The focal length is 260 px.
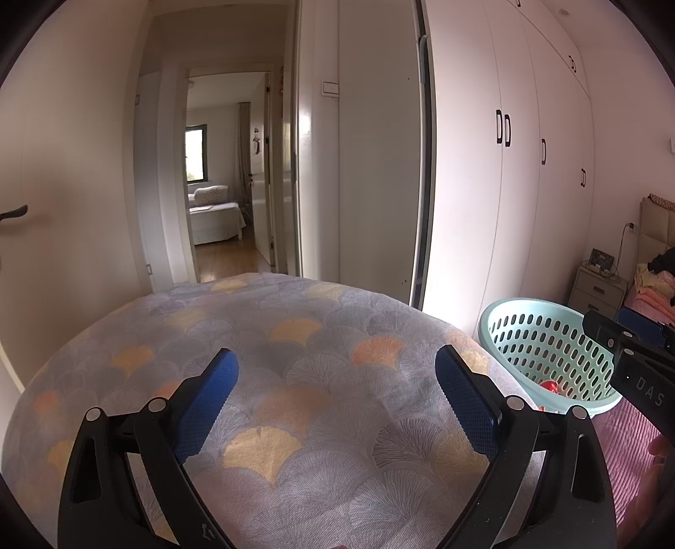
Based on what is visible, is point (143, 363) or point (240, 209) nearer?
point (143, 363)

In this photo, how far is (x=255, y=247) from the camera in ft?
11.249

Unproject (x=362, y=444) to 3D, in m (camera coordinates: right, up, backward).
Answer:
(0.017, -0.120, -0.161)

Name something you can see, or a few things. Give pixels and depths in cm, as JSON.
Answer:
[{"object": "patterned quilt", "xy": [295, 338], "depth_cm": 27.5}]

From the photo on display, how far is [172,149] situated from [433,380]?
2461 mm

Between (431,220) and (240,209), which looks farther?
(240,209)

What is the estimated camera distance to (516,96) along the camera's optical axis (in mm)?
661

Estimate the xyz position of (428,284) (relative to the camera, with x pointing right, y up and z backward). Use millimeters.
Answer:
(269, -16, -750)

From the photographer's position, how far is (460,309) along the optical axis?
2.908 feet

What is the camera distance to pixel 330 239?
4.068 feet

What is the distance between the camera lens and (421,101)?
0.565m

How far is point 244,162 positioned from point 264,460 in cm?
534.1

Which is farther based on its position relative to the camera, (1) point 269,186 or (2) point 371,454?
(1) point 269,186

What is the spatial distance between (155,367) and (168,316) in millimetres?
102

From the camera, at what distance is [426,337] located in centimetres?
27.2

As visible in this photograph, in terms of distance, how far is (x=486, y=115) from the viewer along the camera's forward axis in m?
0.631

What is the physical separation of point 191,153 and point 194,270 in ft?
11.810

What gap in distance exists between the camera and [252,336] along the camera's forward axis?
10.84 inches
